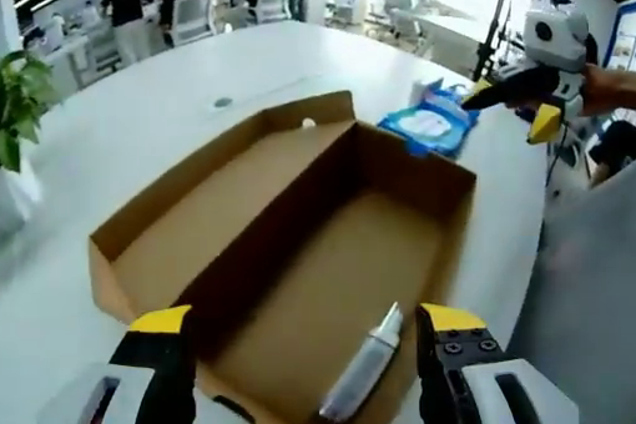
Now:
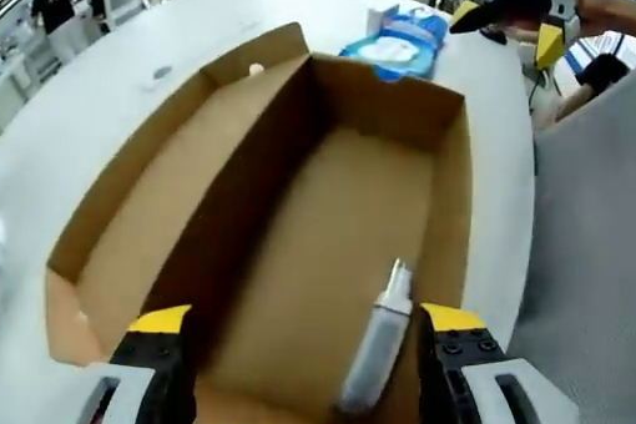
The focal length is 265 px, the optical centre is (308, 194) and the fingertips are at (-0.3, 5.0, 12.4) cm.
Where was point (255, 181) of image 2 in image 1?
[290, 221]
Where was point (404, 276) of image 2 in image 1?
[398, 316]
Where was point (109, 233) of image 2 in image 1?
[151, 232]
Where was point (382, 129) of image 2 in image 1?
[404, 196]
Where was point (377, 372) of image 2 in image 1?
[357, 390]
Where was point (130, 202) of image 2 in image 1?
[175, 212]
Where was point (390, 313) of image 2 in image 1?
[380, 343]
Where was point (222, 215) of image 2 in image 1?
[258, 243]
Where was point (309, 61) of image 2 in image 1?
[354, 127]
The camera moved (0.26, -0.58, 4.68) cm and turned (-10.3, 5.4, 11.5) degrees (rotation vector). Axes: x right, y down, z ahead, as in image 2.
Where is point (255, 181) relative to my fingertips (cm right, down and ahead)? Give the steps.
In image 1: (290, 221)
Lens distortion: too large to triangulate
Depth ~ 20.3 cm
Right of the camera = (x - centre x) * depth / focal length = (255 - 308) * 20.3 / 265 = -4.1 cm
Down from the camera = (y - centre y) * depth / focal length = (181 - 194) * 20.3 / 265 = -1.0 cm
Offset = (right, down, depth) - fingertips = (-4.1, -1.0, 20.3) - (-0.3, 5.0, 12.4) = (-3.8, -6.0, 7.9) cm
Between the fingers? no
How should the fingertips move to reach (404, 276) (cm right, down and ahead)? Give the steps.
In image 1: (398, 316)
Lens distortion: too large to triangulate
Depth ~ 18.4 cm
Right of the camera ~ 7.3 cm
Down from the camera ~ 6.2 cm
Offset = (right, down, depth) - fingertips = (7.3, 6.2, 18.4) - (-0.3, 5.0, 12.4) = (7.6, 1.2, 6.0) cm
Between the fingers? no
